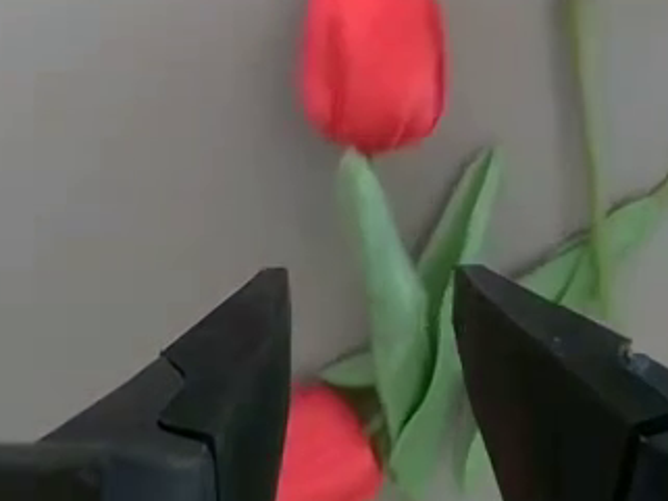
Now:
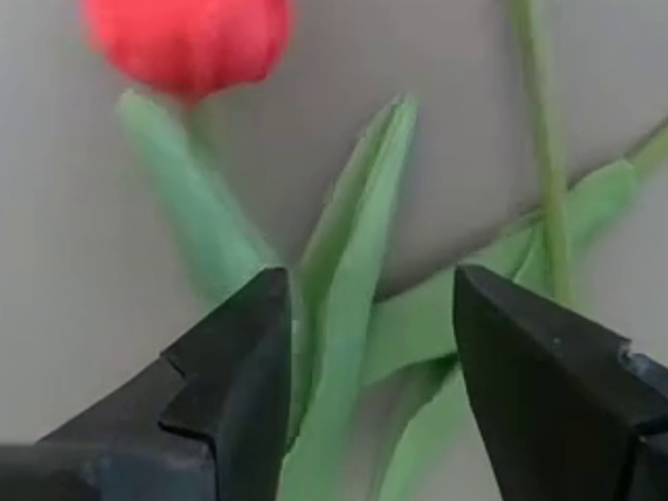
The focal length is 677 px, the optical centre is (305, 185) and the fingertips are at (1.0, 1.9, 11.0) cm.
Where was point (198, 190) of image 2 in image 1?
[386, 225]
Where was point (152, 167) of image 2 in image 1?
[355, 209]
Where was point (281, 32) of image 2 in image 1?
[440, 109]
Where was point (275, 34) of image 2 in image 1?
[436, 111]
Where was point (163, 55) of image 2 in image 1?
[362, 126]
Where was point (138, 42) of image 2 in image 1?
[346, 118]
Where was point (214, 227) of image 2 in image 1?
[388, 253]
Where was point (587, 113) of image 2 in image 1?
[623, 158]
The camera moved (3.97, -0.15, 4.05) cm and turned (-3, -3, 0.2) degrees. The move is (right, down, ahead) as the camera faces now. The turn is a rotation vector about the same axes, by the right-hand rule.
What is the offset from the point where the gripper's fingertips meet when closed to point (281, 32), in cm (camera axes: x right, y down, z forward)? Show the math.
Match in image 1: (440, 109)
Lens distortion: small
Corrected for the turn = (440, 109) rotated by (3, 3, -0.2) degrees = (478, 71)
Parallax in x = 478 − 281 = 197 px
Pixels from centre = 478 − 305 = 173 px
Depth = (focal length × move right − pixels from centre × move ahead) / parallax = (677 × 3.97 − 173 × 4.05) / 197 = (2687.69 − 700.65) / 197 = 1987.04 / 197 = 10.1 cm
Right of the camera = (x − centre x) × depth / focal length = (281 − 305) × 10.1 / 677 = -0.4 cm
Down from the camera = (y − centre y) × depth / focal length = (32 − 185) × 10.1 / 677 = -2.3 cm
Offset = (right, down, depth) − fingertips = (-0.4, -2.3, 10.1) − (1.0, 1.9, 11.0) = (-1.4, -4.2, -0.9) cm
If I closed now, would that point be between the fingertips? no
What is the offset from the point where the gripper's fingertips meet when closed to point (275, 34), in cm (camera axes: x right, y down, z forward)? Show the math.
Match in image 1: (436, 111)
Lens distortion: small
Corrected for the turn = (436, 111) rotated by (3, 3, -0.2) degrees = (474, 73)
Parallax in x = 474 − 275 = 199 px
Pixels from centre = 474 − 305 = 169 px
Depth = (focal length × move right − pixels from centre × move ahead) / parallax = (677 × 3.97 − 169 × 4.05) / 199 = (2687.69 − 684.45) / 199 = 2003.24 / 199 = 10.1 cm
Right of the camera = (x − centre x) × depth / focal length = (275 − 305) × 10.1 / 677 = -0.4 cm
Down from the camera = (y − centre y) × depth / focal length = (34 − 185) × 10.1 / 677 = -2.3 cm
Offset = (right, down, depth) − fingertips = (-0.4, -2.3, 10.1) − (1.0, 1.9, 11.0) = (-1.4, -4.2, -0.9) cm
If I closed now, would that point be between the fingertips? no
